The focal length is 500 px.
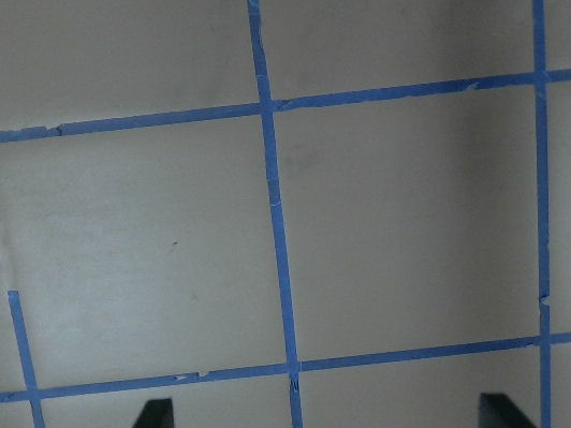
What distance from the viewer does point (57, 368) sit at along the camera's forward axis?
46.5cm

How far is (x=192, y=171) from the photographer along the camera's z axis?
0.440m

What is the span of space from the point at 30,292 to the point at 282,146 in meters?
0.266

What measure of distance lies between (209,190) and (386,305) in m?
0.193

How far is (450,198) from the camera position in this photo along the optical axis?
447mm

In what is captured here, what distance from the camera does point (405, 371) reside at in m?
0.471

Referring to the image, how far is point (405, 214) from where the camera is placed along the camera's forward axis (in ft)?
1.472

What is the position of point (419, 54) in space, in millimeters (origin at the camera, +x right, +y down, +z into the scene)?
(114, -136, 428)

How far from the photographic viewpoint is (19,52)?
0.424 meters

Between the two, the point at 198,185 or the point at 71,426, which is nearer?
the point at 198,185

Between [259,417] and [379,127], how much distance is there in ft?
0.968

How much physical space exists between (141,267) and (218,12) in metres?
0.232

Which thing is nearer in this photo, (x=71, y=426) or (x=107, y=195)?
(x=107, y=195)

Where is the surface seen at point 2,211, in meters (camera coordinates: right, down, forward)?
(-0.251, -0.002, 0.443)

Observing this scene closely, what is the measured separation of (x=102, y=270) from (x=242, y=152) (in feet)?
0.546

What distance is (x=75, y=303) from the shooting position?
456mm

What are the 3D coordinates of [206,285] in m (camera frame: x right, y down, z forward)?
(-0.072, 0.066, 0.456)

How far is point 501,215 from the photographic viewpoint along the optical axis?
0.450m

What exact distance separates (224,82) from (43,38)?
0.511ft

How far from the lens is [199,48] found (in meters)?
0.425

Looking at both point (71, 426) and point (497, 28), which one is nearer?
point (497, 28)
